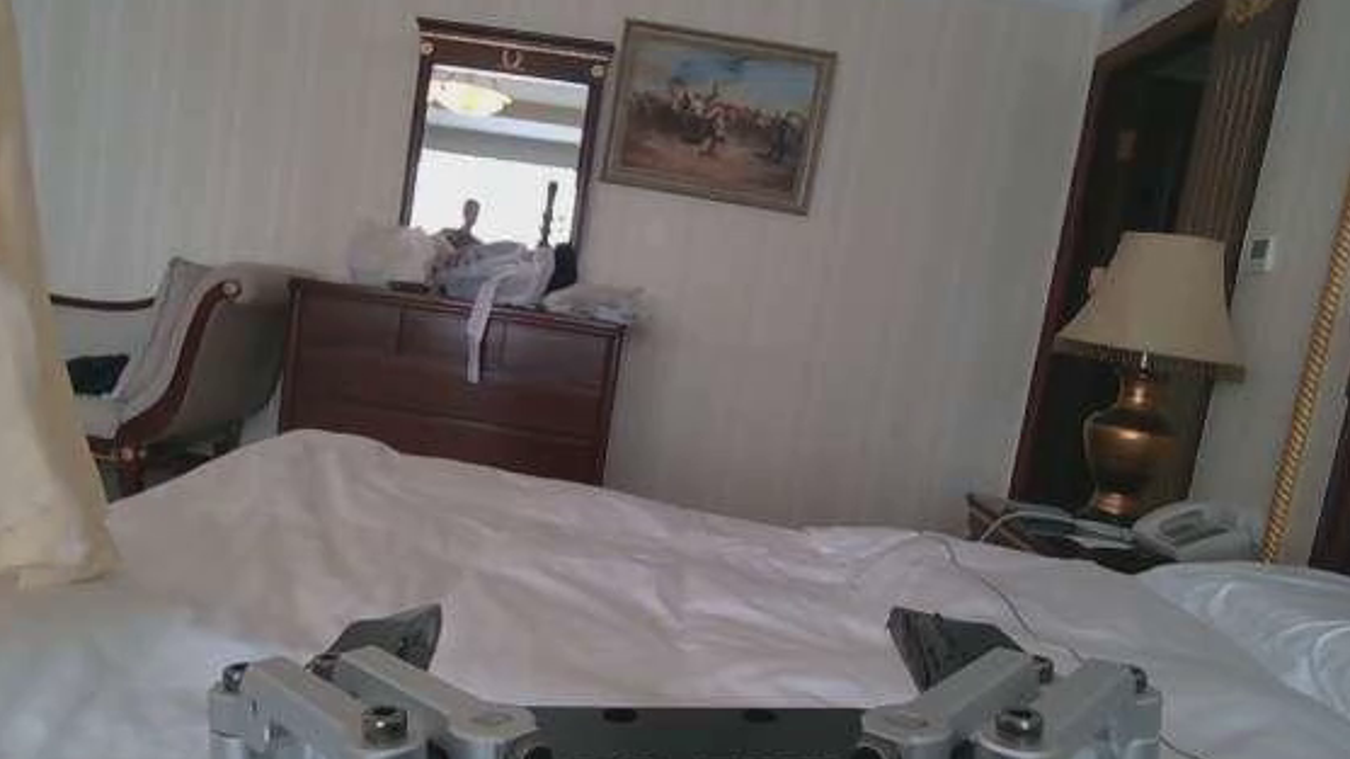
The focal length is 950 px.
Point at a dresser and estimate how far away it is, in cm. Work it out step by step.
Location: (376, 357)
Endpoints: (288, 355), (611, 404)
Apparent size = √((611 - 288)² + (404 - 355)²) = 327 px
Real size ≈ 114.5 cm
Depth = focal length × real size / apparent size = 950 × 114.5 / 327 = 332.6 cm
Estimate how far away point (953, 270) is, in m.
3.669
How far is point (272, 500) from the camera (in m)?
1.374
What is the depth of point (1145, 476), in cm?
237.6
